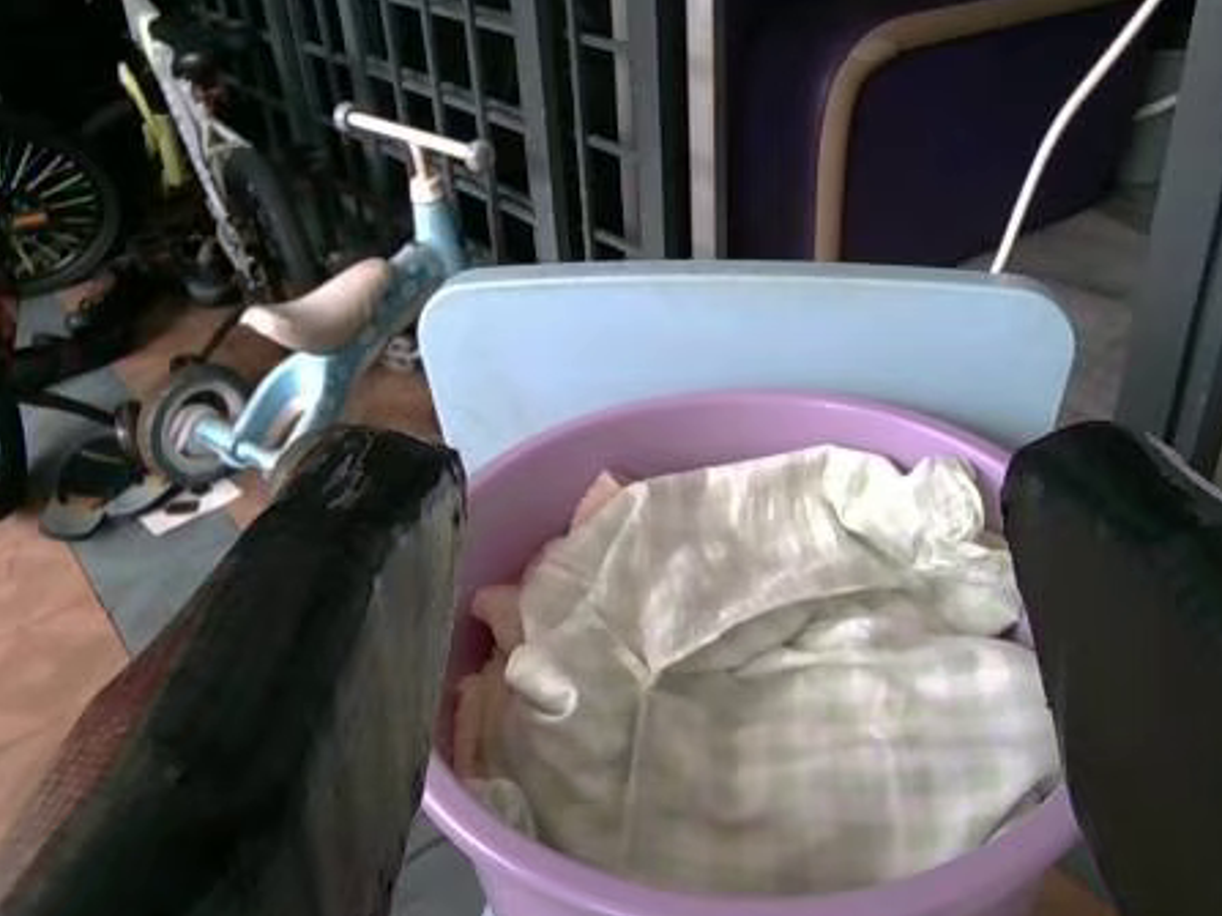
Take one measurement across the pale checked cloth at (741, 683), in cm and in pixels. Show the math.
Physical size ≈ 25.6 cm
Edges: (454, 734), (1008, 637)
Apparent size = √((1008 − 454)² + (734 − 637)²) = 562 px
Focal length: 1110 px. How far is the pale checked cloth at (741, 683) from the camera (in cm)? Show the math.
Distance from the camera = focal length × physical size ÷ apparent size = 1110 × 25.6 ÷ 562 = 50.6 cm
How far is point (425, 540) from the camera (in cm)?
8.7
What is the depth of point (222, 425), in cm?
152.6
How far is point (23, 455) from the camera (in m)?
1.590
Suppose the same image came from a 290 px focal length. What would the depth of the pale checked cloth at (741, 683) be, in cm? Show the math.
Distance from the camera = focal length × physical size ÷ apparent size = 290 × 25.6 ÷ 562 = 13.2 cm
